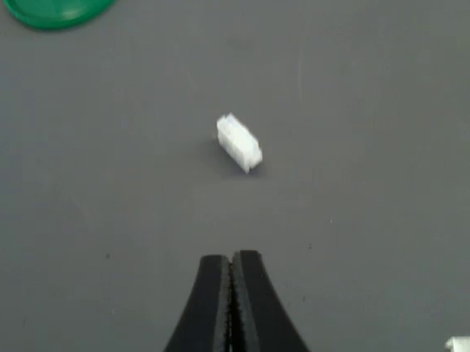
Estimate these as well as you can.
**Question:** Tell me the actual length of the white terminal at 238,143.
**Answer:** The estimated length of the white terminal at 238,143 is 3.4 centimetres.

